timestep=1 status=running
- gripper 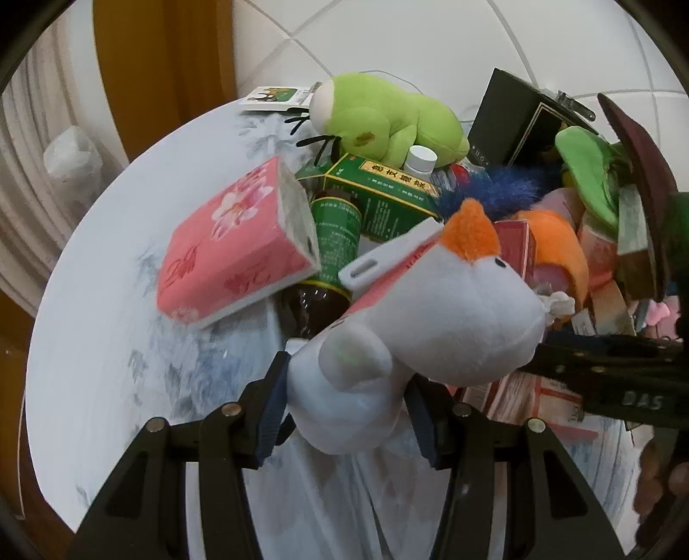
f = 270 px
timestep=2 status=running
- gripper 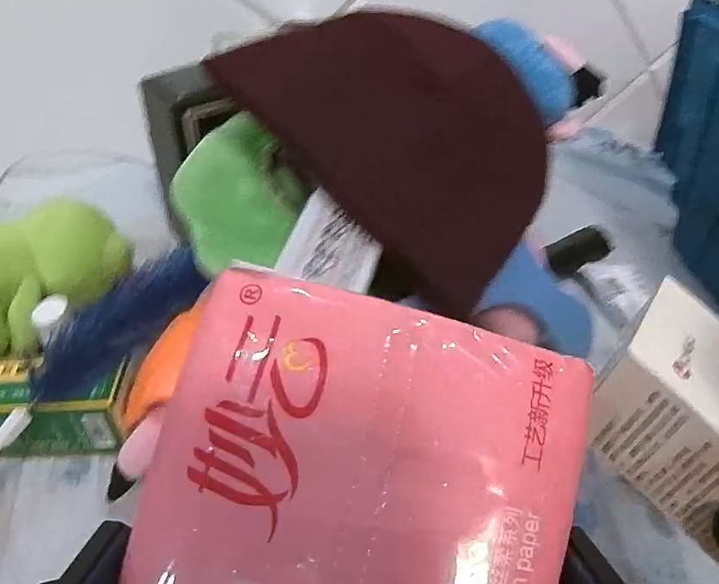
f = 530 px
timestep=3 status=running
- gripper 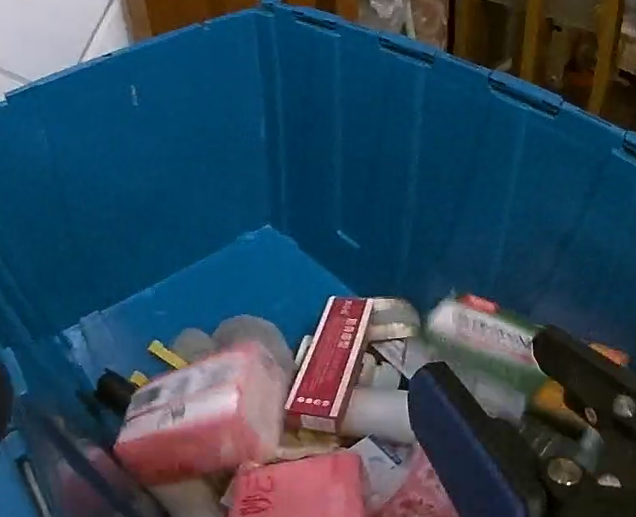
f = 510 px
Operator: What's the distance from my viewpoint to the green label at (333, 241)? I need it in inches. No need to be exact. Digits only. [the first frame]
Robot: 7
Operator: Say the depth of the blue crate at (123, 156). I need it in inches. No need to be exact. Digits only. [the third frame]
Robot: 20
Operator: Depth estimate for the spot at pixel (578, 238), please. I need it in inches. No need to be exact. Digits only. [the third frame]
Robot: 13
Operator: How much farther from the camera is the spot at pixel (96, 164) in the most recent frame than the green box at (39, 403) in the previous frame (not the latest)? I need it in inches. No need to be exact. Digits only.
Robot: 7
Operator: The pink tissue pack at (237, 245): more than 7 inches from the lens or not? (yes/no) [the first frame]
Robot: no
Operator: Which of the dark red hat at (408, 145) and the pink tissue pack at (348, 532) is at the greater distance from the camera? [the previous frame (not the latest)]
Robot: dark red hat
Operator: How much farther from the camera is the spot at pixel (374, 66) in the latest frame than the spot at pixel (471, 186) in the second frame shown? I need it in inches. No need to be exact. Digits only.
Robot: 5
